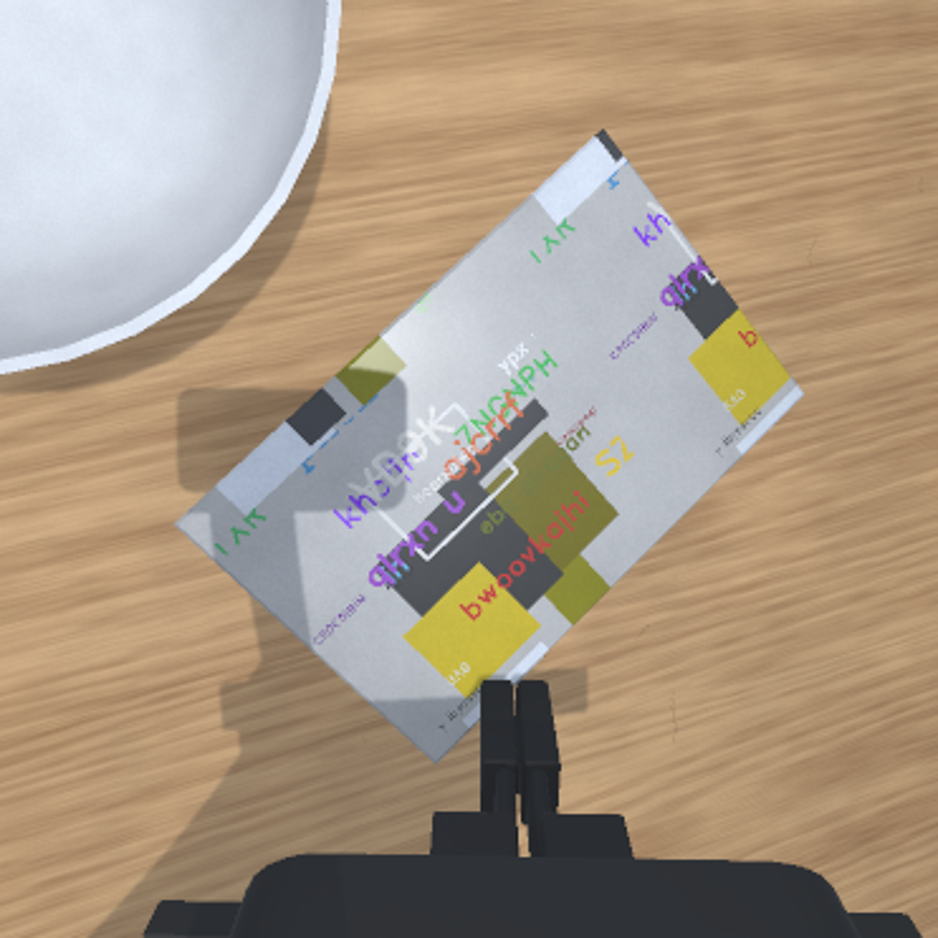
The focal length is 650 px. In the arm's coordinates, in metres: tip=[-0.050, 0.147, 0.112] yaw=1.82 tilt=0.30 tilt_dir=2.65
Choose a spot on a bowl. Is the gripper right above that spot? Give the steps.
Bowl: at (54, 150)
Where the gripper would land: (455, 601)
Offset right in the image ~ -0.119 m
Offset up in the image ~ 0.139 m
Image right, in the arm's axes = (cos(yaw), sin(yaw)) = (cos(1.82), sin(1.82)) = (-0.247, 0.969)
Image up, in the arm's axes = (-sin(yaw), cos(yaw)) = (-0.969, -0.247)
Move = offset right * image right + offset up * image up = -0.119 * (-0.247, 0.969) + 0.139 * (-0.969, -0.247) = (-0.105, -0.150) m
Target = tip + move = (-0.050, 0.147) + (-0.105, -0.150) = (-0.155, -0.003) m
Distance to move = sqrt((-0.105)**2 + (-0.150)**2) = 0.183 m
Lined up (within 0.02 m)? 0.183 >= 0.02, so no
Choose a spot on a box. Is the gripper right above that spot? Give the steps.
Box: at (499, 451)
Where the gripper would land: (455, 601)
Offset right in the image ~ -0.004 m
Offset up in the image ~ 0.060 m
Image right, in the arm's axes = (cos(yaw), sin(yaw)) = (cos(1.82), sin(1.82)) = (-0.247, 0.969)
Image up, in the arm's axes = (-sin(yaw), cos(yaw)) = (-0.969, -0.247)
Move = offset right * image right + offset up * image up = -0.004 * (-0.247, 0.969) + 0.060 * (-0.969, -0.247) = (-0.057, -0.019) m
Target = tip + move = (-0.050, 0.147) + (-0.057, -0.019) = (-0.107, 0.128) m
Distance to move = sqrt((-0.057)**2 + (-0.019)**2) = 0.060 m
Lined up (within 0.02 m)? 0.060 >= 0.02, so no
